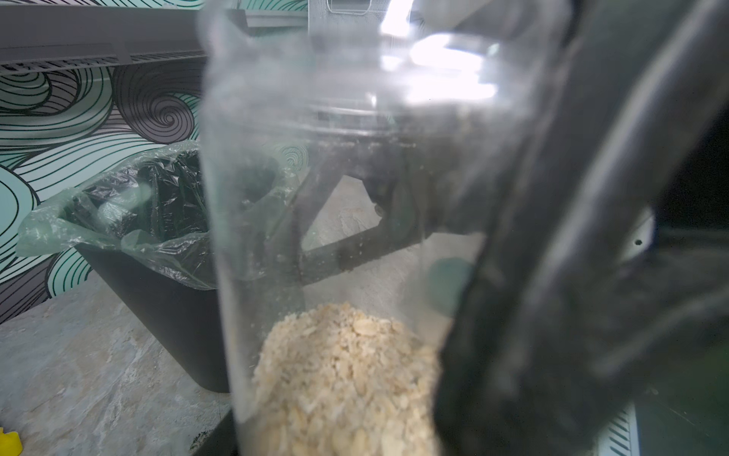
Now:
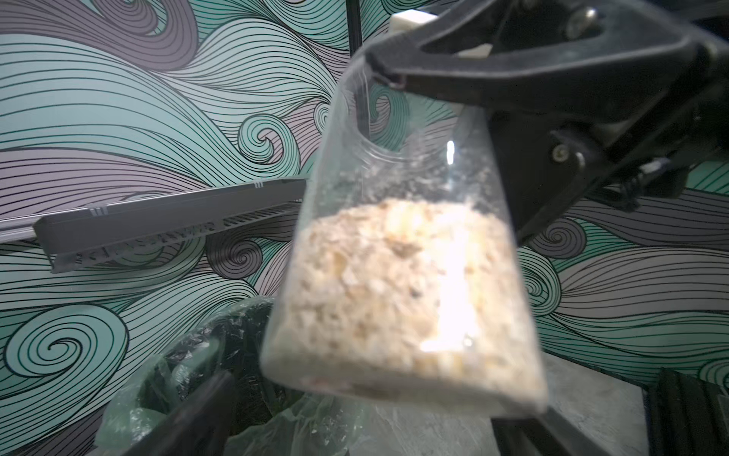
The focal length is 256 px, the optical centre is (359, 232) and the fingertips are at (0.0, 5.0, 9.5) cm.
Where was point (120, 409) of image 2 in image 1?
[37, 222]
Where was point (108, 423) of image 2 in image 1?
[25, 234]
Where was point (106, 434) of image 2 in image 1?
[27, 243]
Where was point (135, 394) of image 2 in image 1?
[53, 215]
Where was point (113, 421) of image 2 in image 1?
[31, 231]
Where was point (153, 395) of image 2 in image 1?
[78, 222]
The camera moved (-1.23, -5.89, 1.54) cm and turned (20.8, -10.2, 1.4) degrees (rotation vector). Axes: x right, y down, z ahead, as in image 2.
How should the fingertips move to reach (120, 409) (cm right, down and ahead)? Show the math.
Match in image 1: (37, 222)
Lens distortion: small, but non-square pixels can throw off triangulation
Depth by eye ~ 20.9 cm
Right of the camera ~ -19.6 cm
Down from the camera ~ 13.6 cm
From the fingertips = (right, down, depth) - fingertips = (-19.6, 13.6, 20.9) - (0.0, 5.0, 9.5) = (-19.6, 8.6, 11.4) cm
Between the fingers? no
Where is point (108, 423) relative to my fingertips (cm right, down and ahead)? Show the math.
Match in image 1: (25, 234)
Lens distortion: small, but non-square pixels can throw off triangulation
Depth by eye ~ 20.1 cm
Right of the camera ~ -19.9 cm
Down from the camera ~ 14.1 cm
From the fingertips = (right, down, depth) - fingertips = (-19.9, 14.1, 20.1) - (0.0, 5.0, 9.5) = (-19.9, 9.1, 10.6) cm
Between the fingers? no
